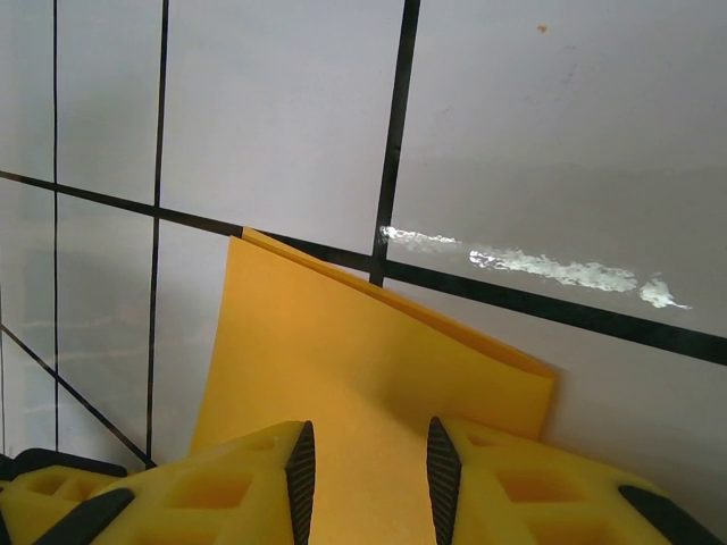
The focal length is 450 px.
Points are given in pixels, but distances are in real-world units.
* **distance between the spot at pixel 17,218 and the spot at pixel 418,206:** 10.7 inches
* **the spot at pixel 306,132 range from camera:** 4.4 inches
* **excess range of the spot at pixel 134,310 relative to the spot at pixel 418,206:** 3.3 inches
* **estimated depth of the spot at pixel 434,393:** 3.7 inches
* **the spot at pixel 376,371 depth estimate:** 4.1 inches
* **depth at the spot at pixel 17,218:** 10.2 inches
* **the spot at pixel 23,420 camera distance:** 11.0 inches
